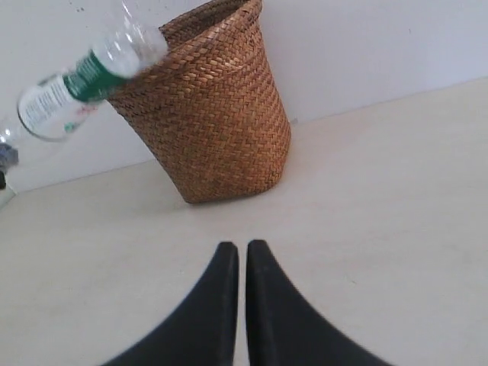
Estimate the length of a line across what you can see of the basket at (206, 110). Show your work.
Real span ~ 20.8 cm
Opposite edges: (128, 121), (275, 88)
Span in the image = sqrt((275 - 128)**2 + (121 - 88)**2) = 151 px
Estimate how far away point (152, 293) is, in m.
0.465
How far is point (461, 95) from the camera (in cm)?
54.5
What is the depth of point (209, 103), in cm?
45.1
